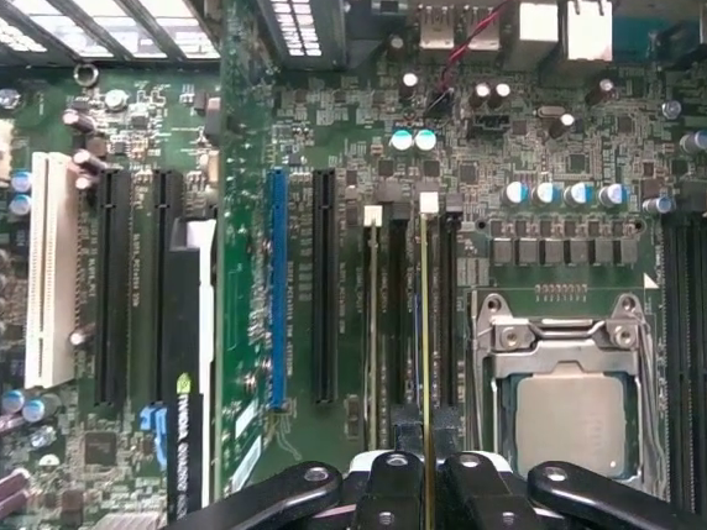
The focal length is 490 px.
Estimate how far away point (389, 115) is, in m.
0.200
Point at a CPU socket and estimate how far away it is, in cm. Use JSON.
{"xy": [567, 412], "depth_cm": 19.0}
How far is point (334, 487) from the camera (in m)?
0.101
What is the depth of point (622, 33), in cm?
19.8
